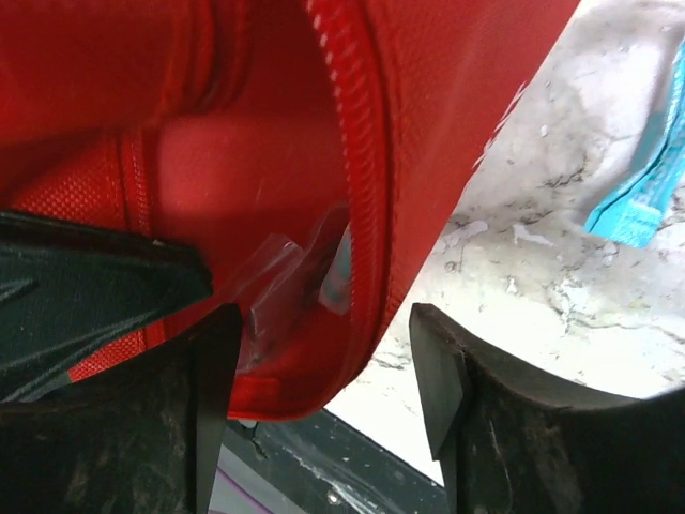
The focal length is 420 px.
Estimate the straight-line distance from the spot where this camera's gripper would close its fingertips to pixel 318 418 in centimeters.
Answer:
19.4

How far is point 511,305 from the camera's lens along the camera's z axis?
0.655 ft

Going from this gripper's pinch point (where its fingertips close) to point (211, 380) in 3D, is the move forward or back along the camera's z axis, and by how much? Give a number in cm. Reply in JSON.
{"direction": "back", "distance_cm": 3.5}

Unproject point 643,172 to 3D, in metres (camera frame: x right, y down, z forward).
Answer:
(0.105, -0.030, 0.145)

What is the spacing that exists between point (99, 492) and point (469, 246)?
17.3cm

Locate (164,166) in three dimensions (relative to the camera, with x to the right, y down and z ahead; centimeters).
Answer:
(-3.9, -2.0, 9.1)

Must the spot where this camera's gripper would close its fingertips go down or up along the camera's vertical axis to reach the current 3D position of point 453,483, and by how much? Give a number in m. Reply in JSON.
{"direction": "down", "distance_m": 0.035}

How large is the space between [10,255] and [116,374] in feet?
0.100

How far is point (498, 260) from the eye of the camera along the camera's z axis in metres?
0.196

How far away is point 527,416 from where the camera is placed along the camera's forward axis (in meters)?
0.060

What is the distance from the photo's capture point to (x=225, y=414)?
128 millimetres

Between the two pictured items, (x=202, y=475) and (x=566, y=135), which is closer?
(x=202, y=475)

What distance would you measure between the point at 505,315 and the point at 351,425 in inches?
5.89

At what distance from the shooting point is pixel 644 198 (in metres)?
0.152

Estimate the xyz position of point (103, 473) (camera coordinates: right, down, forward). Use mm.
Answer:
(-37, 33, 63)

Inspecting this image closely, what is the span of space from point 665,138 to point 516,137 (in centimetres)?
5.0

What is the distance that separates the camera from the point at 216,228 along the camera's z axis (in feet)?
0.340

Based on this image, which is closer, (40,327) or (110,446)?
(110,446)

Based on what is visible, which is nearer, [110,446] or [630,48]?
[110,446]

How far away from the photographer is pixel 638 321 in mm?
171

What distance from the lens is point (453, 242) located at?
0.205 m

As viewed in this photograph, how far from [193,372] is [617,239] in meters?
0.157

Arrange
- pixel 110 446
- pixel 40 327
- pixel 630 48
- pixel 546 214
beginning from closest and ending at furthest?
1. pixel 110 446
2. pixel 40 327
3. pixel 630 48
4. pixel 546 214

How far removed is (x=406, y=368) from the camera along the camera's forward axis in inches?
9.83

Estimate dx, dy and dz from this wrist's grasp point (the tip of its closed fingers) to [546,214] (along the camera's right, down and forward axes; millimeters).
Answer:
(92, -37, 28)

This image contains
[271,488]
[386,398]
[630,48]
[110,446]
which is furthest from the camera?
[271,488]

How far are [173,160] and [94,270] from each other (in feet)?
0.096
